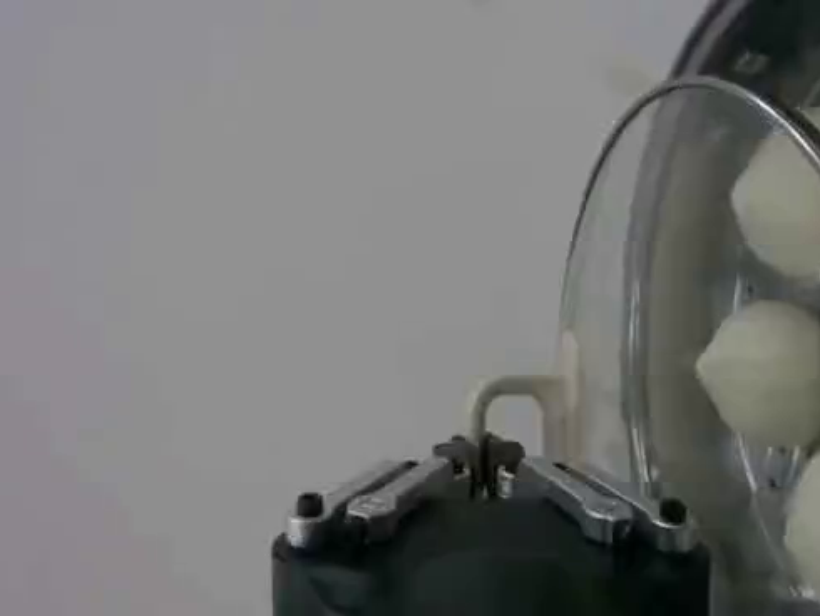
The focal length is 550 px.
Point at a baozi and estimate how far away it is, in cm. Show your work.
Location: (768, 369)
Edges: (735, 432), (813, 315)
Apparent span = sqrt((813 - 735)^2 + (432 - 315)^2) = 141 px
True span ≈ 6.8 cm
Distance from the camera = focal length * true span / apparent span = 550 * 6.8 / 141 = 26.5 cm
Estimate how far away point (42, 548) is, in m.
0.48
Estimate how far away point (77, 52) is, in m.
0.58
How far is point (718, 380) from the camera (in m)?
0.28
